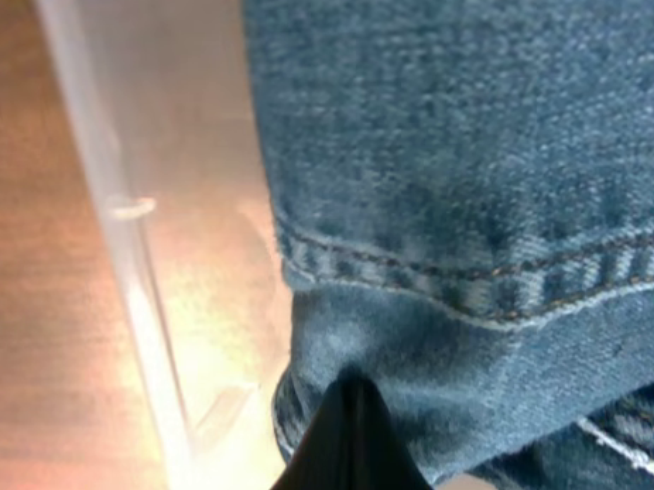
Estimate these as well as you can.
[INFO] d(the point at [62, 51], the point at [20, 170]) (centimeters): 7.2
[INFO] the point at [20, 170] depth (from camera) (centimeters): 24.8
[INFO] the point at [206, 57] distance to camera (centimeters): 19.7
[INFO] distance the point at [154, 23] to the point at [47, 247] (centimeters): 14.5
